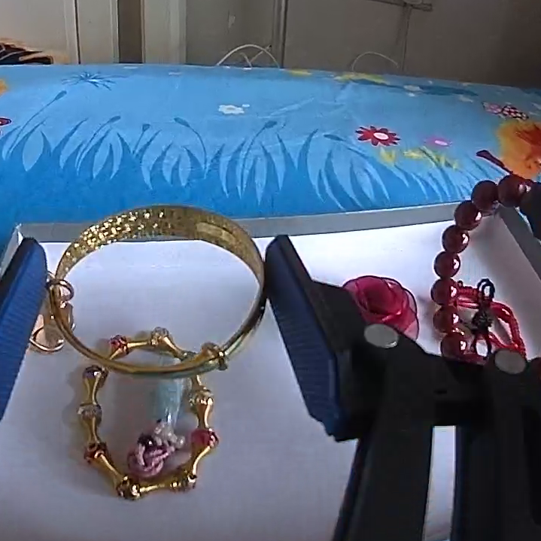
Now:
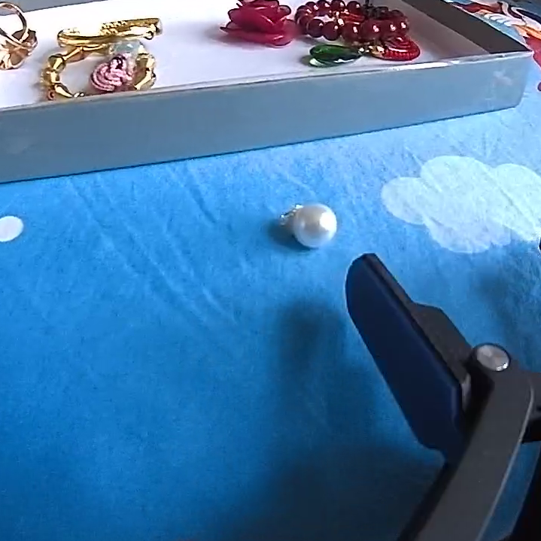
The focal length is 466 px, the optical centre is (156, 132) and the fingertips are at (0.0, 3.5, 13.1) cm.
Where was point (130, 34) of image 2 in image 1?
[190, 369]
